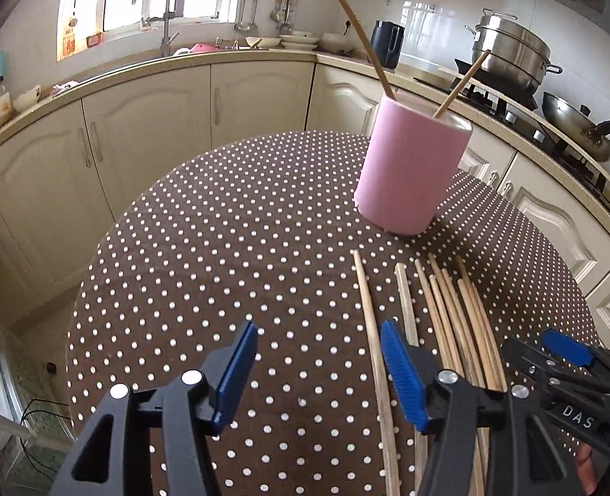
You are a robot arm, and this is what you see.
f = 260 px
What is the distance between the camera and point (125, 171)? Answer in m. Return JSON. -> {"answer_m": 0.700}
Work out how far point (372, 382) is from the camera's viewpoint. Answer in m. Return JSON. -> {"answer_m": 0.132}
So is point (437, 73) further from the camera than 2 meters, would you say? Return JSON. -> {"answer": false}
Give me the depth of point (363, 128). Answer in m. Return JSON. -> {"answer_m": 0.856}
